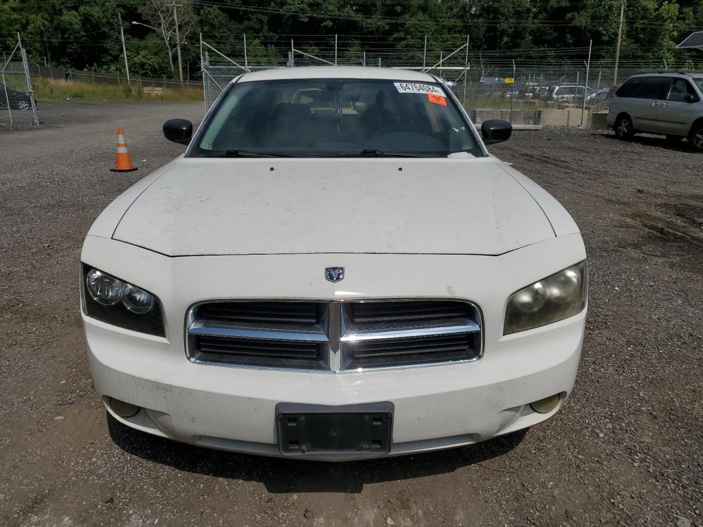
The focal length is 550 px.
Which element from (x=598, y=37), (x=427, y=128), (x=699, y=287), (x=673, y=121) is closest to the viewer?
(x=427, y=128)

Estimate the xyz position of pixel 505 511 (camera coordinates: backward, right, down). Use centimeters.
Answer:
(-202, 57, 92)

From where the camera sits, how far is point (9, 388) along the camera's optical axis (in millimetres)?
2822

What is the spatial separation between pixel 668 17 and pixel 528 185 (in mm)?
66090

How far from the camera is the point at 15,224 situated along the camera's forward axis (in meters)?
6.05

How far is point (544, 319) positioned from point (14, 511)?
80.7 inches

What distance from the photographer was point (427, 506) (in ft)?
6.70

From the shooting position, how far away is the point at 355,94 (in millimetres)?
3424

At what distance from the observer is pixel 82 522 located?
195 centimetres

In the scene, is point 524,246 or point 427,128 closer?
point 524,246

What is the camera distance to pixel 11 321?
11.9ft

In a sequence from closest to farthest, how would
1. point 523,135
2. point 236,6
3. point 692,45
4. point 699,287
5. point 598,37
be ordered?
1. point 699,287
2. point 523,135
3. point 692,45
4. point 598,37
5. point 236,6

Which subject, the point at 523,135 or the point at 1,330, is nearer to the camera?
the point at 1,330

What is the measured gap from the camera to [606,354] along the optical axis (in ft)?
10.6

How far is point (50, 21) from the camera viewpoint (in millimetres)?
66312

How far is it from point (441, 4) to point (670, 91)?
64283 mm

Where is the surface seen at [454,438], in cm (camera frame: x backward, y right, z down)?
(-193, 36, 62)

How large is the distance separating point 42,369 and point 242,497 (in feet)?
5.32

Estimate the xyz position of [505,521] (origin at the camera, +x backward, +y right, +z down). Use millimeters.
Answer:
(-1980, 554, 931)

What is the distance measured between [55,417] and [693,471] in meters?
2.81

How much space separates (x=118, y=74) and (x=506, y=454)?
64613mm

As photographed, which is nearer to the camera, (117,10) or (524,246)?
(524,246)

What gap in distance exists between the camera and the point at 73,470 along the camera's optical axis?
87.5 inches
